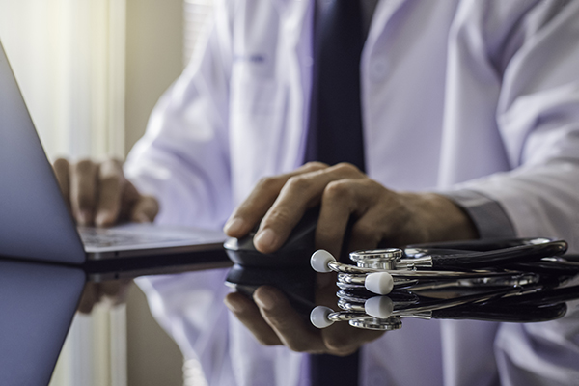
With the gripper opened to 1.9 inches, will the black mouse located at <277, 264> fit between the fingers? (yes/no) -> no
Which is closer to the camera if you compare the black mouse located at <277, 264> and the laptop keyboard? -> black mouse
